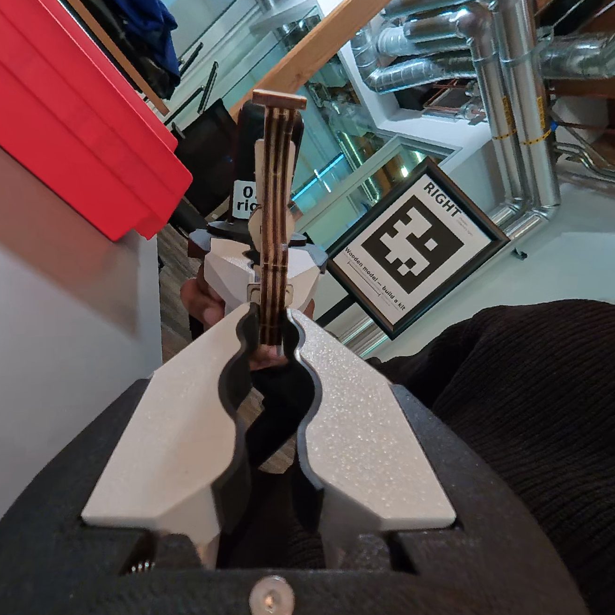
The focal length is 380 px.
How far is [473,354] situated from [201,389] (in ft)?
1.02

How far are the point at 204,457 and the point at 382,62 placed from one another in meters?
4.57

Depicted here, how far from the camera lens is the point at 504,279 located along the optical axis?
3.00 metres

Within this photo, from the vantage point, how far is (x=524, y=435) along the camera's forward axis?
10.79 inches

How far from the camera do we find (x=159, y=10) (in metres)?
1.35

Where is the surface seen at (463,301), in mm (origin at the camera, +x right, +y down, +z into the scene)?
(1200, -12, 3057)

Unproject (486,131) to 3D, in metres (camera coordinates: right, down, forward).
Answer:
(1.381, -1.345, 3.244)

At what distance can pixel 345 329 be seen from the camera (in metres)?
3.33

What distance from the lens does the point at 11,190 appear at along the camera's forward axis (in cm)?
27.1

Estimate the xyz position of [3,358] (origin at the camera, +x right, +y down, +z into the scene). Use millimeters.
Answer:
(-139, 24, 160)

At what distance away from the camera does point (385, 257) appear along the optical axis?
2.799 feet

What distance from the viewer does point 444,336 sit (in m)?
0.42

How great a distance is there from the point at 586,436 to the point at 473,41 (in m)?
2.92

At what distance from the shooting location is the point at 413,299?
83.9 centimetres

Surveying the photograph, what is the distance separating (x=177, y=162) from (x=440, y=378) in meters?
0.33

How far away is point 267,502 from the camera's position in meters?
0.28
